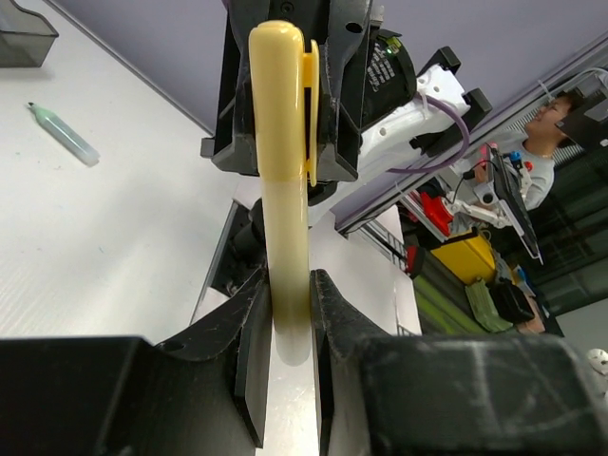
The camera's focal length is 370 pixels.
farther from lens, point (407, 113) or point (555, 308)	point (555, 308)
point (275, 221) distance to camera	4 inches
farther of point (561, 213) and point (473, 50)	point (561, 213)
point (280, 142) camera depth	4 inches
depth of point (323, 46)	7 inches
